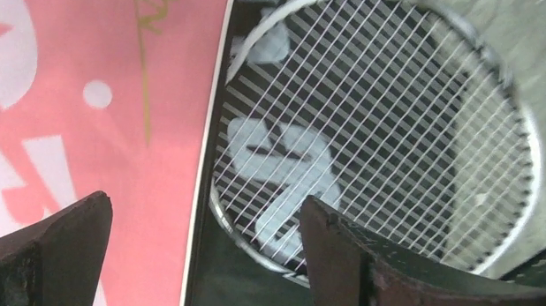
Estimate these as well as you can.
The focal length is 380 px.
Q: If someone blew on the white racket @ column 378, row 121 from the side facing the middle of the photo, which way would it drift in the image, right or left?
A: right
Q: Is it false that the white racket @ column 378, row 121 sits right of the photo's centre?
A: no
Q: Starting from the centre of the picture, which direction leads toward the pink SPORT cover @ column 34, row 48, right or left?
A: left
